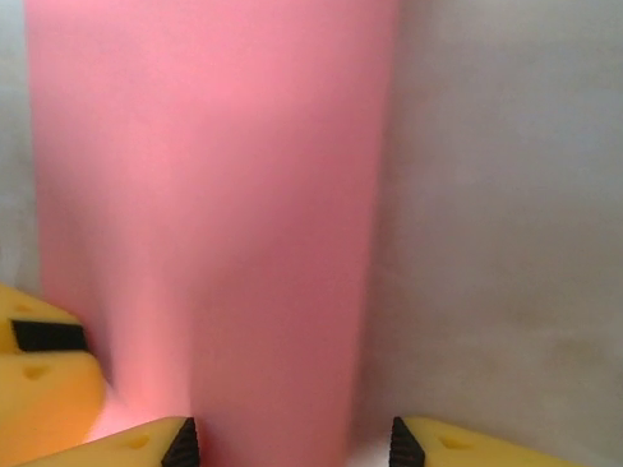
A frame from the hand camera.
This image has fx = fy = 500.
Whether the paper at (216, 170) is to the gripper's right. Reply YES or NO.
NO.

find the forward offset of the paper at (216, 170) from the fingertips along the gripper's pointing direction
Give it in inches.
1.1 in along the approach axis.

